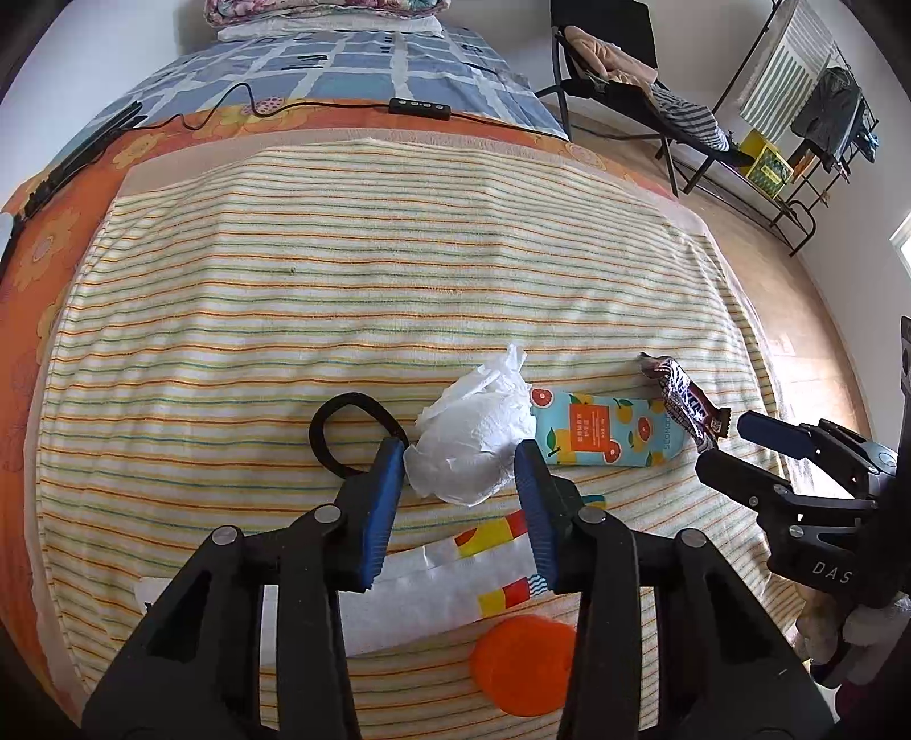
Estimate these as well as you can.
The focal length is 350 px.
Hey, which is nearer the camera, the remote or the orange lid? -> The orange lid.
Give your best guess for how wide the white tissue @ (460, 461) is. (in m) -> 0.052 m.
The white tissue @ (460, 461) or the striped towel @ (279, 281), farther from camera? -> The striped towel.
